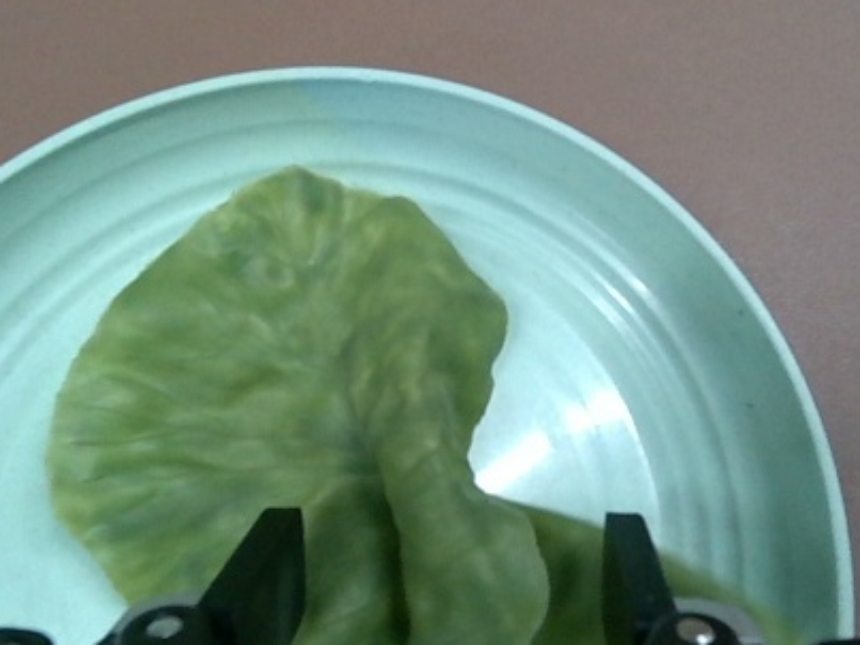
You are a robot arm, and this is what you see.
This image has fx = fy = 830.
I need the plate at pixel 711,321 at the folded lettuce at pixel 289,406. Do I move it left or right in the picture? -> Left.
In the image, which vertical direction moves the gripper toward the folded lettuce at pixel 289,406? -> Up.
